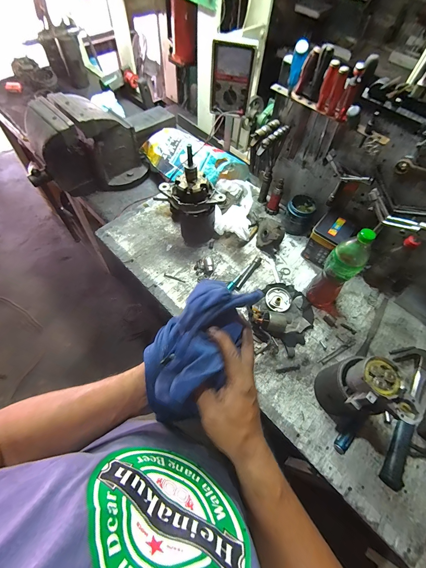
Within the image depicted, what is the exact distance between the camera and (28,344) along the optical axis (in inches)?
58.34

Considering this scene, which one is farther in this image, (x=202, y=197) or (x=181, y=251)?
(x=181, y=251)

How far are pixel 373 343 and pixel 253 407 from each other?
537 millimetres

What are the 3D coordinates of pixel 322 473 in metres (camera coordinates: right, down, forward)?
(0.236, 0.409, 0.545)

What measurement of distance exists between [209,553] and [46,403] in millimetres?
274

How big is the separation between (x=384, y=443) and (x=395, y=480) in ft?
0.222

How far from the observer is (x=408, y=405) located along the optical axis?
45.4 cm

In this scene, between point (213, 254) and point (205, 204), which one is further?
point (213, 254)

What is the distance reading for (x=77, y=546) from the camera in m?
0.183

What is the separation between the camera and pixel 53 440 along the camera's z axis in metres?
0.335

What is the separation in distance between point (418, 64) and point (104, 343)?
1.677 m

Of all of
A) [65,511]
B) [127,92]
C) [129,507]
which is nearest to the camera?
[65,511]

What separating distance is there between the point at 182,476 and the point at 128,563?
0.371ft

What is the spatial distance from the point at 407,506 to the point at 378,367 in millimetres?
332

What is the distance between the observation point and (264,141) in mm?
700

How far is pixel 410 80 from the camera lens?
0.522 m

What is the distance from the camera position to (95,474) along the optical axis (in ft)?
0.813

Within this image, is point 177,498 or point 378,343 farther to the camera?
point 378,343

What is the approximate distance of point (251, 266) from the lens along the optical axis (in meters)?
0.792

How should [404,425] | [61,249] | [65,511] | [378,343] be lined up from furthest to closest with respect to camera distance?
[61,249], [378,343], [404,425], [65,511]

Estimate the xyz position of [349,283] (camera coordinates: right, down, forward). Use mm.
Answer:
(424, -3, 786)

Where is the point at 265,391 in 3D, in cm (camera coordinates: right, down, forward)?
(12.8, 26.5, 62.0)

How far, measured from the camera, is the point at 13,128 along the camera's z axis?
1.282 m
